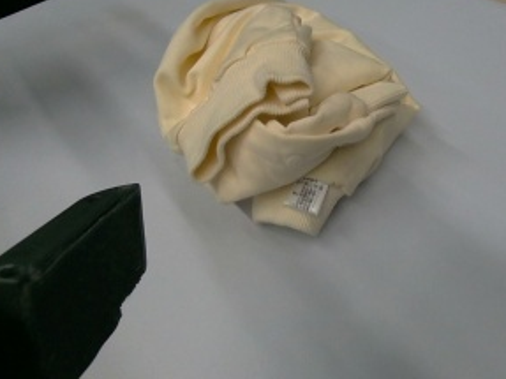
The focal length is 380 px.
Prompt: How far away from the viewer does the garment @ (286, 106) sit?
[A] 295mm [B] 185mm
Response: B

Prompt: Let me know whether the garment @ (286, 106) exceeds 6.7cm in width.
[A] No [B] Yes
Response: B

